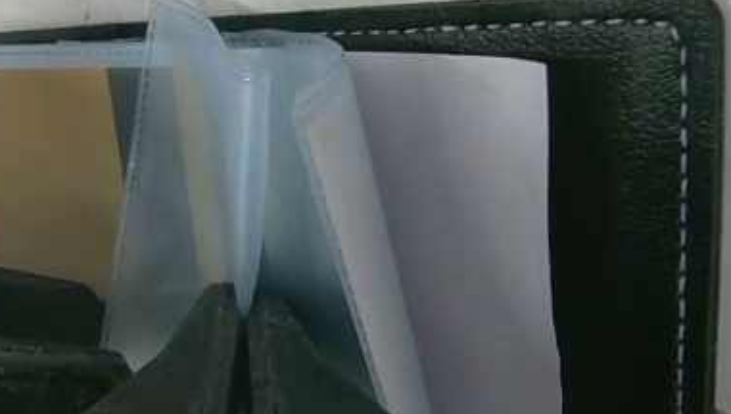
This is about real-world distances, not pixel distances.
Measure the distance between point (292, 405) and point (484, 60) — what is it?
0.172 ft

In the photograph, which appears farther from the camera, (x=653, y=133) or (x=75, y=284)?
(x=75, y=284)

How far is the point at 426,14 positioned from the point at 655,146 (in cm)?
3.4

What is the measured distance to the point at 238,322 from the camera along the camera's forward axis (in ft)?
0.407

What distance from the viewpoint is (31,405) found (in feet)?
0.395

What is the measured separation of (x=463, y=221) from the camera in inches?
4.85

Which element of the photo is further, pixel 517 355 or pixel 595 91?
pixel 517 355

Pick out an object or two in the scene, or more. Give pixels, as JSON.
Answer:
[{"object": "clear sleeve", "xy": [190, 175]}]

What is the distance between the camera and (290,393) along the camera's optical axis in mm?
93

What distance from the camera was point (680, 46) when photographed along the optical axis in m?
0.098

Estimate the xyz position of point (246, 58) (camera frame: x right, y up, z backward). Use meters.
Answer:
(-0.019, 0.023, -0.128)

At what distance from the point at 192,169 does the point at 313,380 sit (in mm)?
54

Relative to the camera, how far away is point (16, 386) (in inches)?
4.65

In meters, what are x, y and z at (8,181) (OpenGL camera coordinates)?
(-0.071, 0.005, -0.159)

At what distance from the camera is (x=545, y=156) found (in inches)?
4.43

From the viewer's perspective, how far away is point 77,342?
0.151m

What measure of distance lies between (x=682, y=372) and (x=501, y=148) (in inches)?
1.42

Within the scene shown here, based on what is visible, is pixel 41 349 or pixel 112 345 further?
pixel 112 345
